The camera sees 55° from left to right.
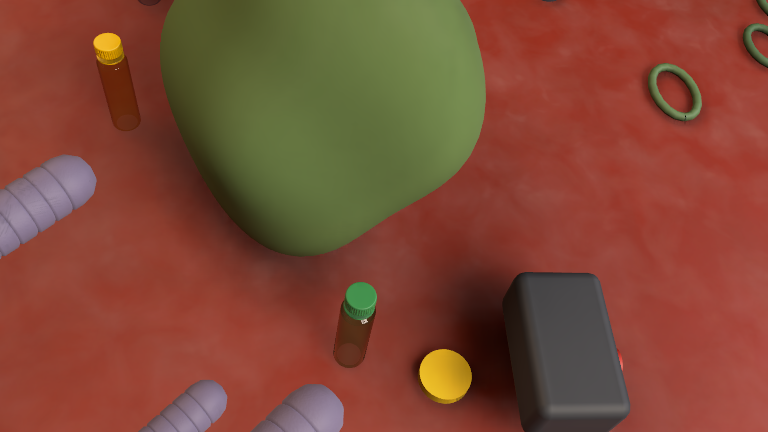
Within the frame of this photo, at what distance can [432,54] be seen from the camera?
409 mm

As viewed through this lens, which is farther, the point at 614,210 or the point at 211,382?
the point at 614,210

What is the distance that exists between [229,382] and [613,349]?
0.249 m

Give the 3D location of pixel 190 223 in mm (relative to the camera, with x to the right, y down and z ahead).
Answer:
(-145, 6, 550)

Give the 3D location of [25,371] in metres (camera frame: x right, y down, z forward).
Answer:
(-0.232, 0.100, 0.473)

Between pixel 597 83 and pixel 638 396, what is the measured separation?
0.306 metres

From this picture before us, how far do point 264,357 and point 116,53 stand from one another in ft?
0.791

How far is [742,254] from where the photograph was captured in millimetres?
598

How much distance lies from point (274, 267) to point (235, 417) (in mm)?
114

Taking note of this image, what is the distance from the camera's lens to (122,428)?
0.461 meters

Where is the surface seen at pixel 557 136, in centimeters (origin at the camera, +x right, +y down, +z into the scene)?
(15.3, -7.0, 64.6)

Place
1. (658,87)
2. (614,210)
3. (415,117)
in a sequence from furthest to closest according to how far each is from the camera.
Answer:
(658,87)
(614,210)
(415,117)

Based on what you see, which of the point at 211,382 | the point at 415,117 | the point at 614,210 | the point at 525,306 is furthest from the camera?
the point at 614,210

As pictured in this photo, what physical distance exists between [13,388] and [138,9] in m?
0.361

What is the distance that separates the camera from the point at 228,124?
16.91 inches

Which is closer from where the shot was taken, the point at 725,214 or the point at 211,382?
the point at 211,382

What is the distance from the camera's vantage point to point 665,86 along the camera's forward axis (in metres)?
0.699

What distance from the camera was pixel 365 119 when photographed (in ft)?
1.358

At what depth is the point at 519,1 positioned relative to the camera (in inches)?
29.24

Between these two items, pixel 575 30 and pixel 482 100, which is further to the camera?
pixel 575 30

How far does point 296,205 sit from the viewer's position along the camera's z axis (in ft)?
1.445

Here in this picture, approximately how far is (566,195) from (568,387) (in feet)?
0.694

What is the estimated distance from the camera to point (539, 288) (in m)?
0.477
